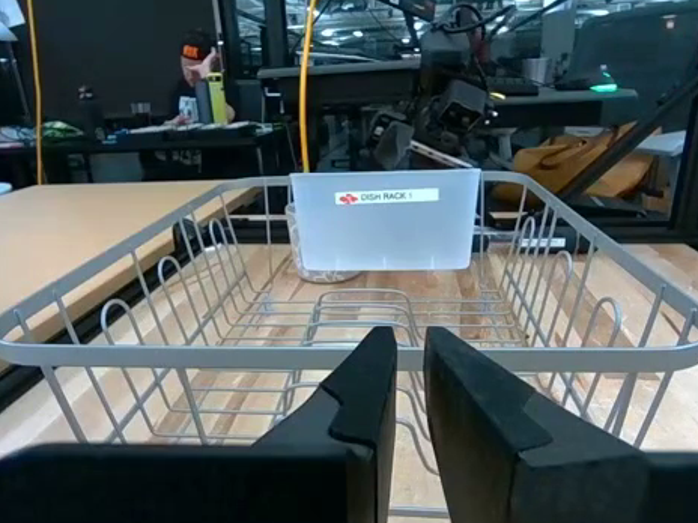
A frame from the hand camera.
Input: What's the range from the camera to the surface at (146, 151)?
Output: I'd estimate 2.19 meters.
Input: What distance separates the surface at (218, 29) from the camera?
Output: The depth is 2.47 meters.
Input: How far is the surface at (554, 418) located from the surface at (218, 29)?
Output: That's roughly 2.77 meters.
Input: Estimate how far from the lens the surface at (288, 262) is.
Output: About 0.71 meters from the camera.
Input: Checking: how far is the surface at (554, 418) from my camera right now?
Output: The surface at (554, 418) sits about 0.06 meters away.
Input: I want to know how far the surface at (74, 44) is from the camera.
Output: Around 2.38 meters.
Input: Between the surface at (288, 262) and the surface at (220, 101), what's the distance?
Output: About 1.83 meters, straight-line.
